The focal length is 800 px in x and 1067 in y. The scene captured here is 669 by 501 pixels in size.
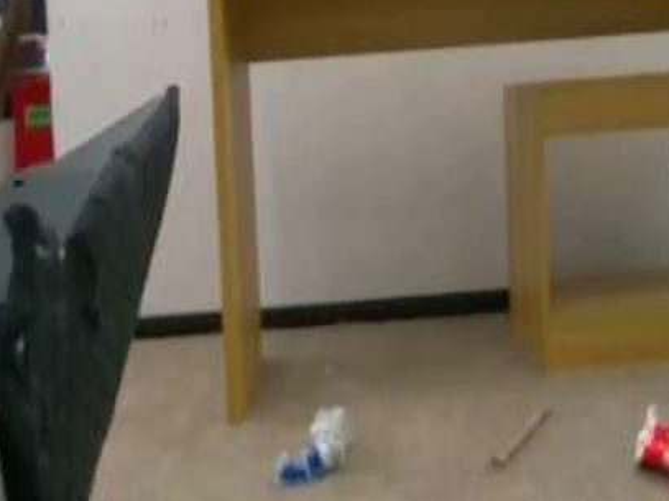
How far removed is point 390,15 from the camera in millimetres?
1811

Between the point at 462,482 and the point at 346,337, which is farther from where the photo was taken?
the point at 346,337

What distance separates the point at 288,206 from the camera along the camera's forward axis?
2176 mm

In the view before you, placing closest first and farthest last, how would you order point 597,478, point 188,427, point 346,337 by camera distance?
point 597,478 < point 188,427 < point 346,337

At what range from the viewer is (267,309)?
7.167ft

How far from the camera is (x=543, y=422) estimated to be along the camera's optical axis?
1.471 m

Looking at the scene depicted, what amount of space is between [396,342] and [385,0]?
0.633 meters

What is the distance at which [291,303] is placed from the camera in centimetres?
219.1

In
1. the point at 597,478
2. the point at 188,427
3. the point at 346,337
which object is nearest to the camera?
the point at 597,478

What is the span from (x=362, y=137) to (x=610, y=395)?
0.871 metres

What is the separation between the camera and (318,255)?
7.157ft

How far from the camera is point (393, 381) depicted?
1.736 meters

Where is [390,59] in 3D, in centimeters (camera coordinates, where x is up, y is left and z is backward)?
(39.1, -15.2, -213.9)

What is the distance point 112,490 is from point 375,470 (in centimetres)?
44.0

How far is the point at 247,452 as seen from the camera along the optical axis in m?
1.464

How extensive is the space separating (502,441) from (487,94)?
0.931m

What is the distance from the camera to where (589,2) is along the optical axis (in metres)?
1.808

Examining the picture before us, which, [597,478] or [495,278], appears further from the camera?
[495,278]

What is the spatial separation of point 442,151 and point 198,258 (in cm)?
69.7

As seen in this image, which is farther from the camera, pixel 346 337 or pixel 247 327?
pixel 346 337

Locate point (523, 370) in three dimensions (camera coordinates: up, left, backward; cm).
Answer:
(-19.1, -40.9, -173.1)

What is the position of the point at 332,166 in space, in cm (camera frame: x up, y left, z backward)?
(17.5, 0.4, -216.5)

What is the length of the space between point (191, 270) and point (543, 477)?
116.8cm
